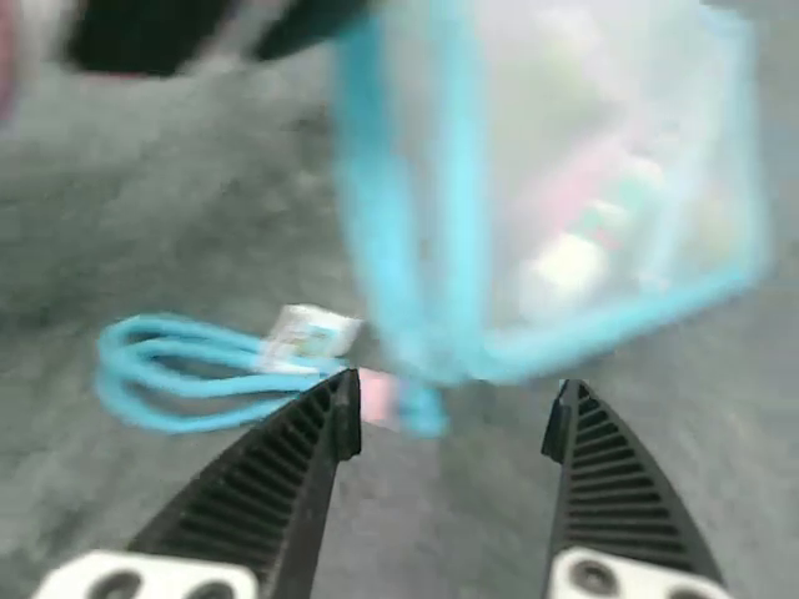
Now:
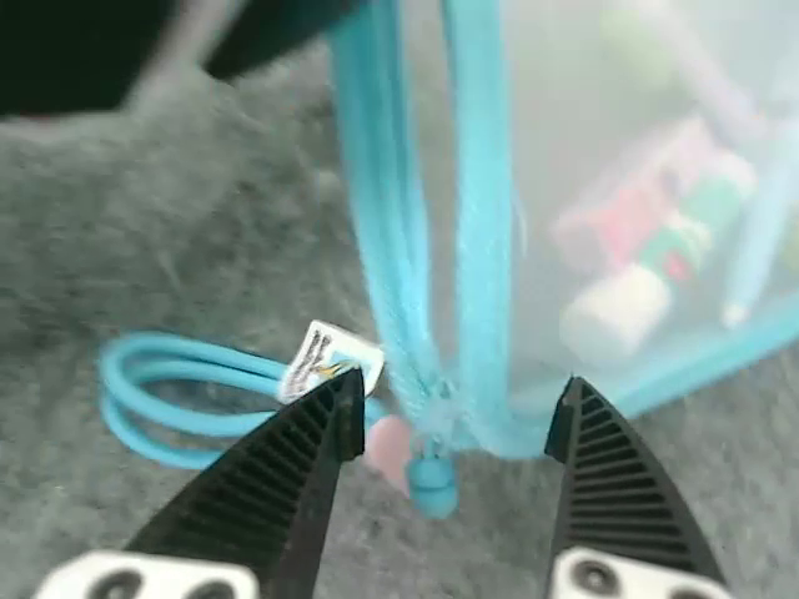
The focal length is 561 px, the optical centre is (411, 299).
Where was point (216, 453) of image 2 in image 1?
[204, 422]
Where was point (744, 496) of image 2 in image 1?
[680, 465]
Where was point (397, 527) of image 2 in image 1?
[369, 491]
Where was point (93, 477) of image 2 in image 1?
[88, 443]
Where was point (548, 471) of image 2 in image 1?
[505, 440]
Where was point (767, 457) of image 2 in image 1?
[698, 430]
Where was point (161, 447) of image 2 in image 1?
[153, 415]
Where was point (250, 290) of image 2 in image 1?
[237, 275]
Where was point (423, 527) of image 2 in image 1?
[393, 491]
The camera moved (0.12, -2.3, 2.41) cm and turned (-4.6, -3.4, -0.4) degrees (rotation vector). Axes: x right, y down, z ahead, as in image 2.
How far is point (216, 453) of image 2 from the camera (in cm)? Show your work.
Match in image 1: (204, 422)
Lens distortion: small
Without the rotation = (204, 422) rotated by (4.6, 3.4, 0.4) degrees = (243, 372)
Disparity in y = 372 − 453 = -81 px
Pixels from centre = 372 − 299 = 73 px
Depth = (focal length × move down − pixels from centre × move ahead) ÷ disparity = (561 × (-2.3) − 73 × 2.41) ÷ (-81) = (-1290.3 − 175.93) ÷ (-81) = -1466.23 ÷ (-81) = 18.1 cm
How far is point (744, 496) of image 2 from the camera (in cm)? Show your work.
Match in image 1: (680, 465)
Lens distortion: small
Without the rotation = (680, 465) rotated by (4.6, 3.4, 0.4) degrees = (715, 423)
Disparity in y = 423 − 496 = -73 px
Pixels from centre = 423 − 299 = 124 px
Depth = (focal length × move down − pixels from centre × move ahead) ÷ disparity = (561 × (-2.3) − 124 × 2.41) ÷ (-73) = (-1290.3 − 298.84) ÷ (-73) = -1589.14 ÷ (-73) = 21.8 cm
